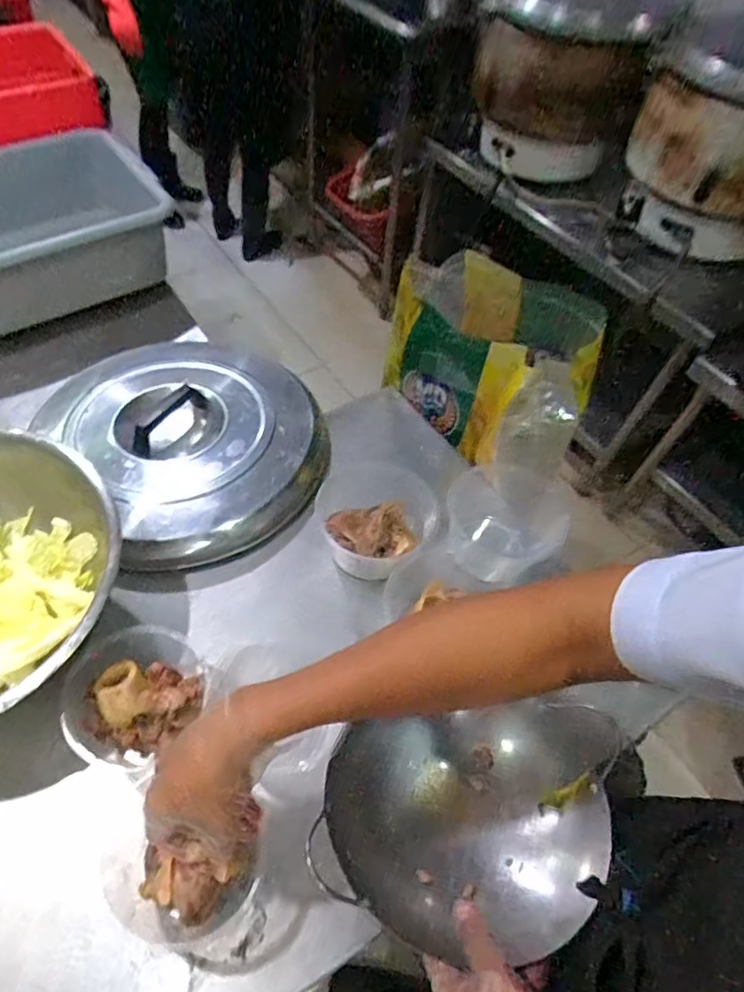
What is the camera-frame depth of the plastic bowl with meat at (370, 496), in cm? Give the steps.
Edge pixels: (316, 511), (440, 511)
True size across the line of sight ≈ 15.4 cm
Size in the image = 440 - 316 = 124 px
Focal length ≈ 560 px
Distance from the camera = focal length * true size / size in the image = 560 * 15.4 / 124 = 69.5 cm
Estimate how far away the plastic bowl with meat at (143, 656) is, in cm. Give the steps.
Edge pixels: (179, 634), (79, 757)
True size across the line of sight ≈ 16.9 cm
Size in the image = sqrt((179 - 79)^2 + (757 - 634)^2) = 159 px
Distance from the camera = focal length * true size / size in the image = 560 * 16.9 / 159 = 59.5 cm
